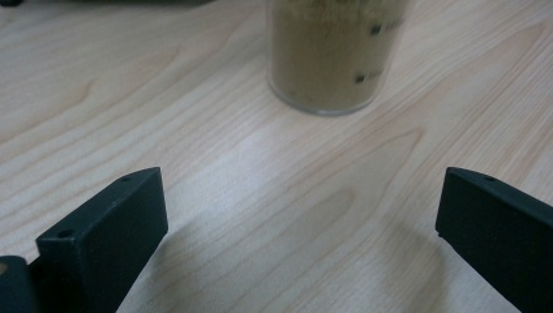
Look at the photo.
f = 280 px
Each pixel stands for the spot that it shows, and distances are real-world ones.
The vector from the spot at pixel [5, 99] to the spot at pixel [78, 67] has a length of 1.3 inches.
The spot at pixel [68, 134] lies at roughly 4.5 inches from the camera.
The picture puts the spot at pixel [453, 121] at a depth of 4.9 inches.
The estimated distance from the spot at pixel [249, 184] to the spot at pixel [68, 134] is 3.1 inches.
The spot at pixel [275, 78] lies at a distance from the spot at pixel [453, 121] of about 3.2 inches.
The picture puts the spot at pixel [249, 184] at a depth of 4.0 inches.
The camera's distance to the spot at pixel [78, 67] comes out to 5.6 inches.
